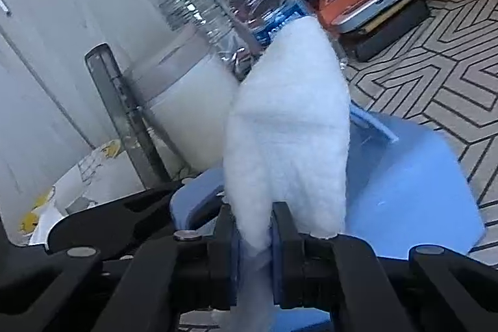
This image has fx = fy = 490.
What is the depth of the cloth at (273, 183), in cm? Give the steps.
Physical size ~ 3.1 cm
Endpoints: (225, 181), (345, 187)
Size in pixels = sqrt((345 - 225)**2 + (187 - 181)**2) = 120 px
Distance = focal length * physical size / size in pixels = 490 * 3.1 / 120 = 12.7 cm
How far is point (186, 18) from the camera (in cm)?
48.4
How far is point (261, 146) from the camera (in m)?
0.12
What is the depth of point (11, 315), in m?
0.06
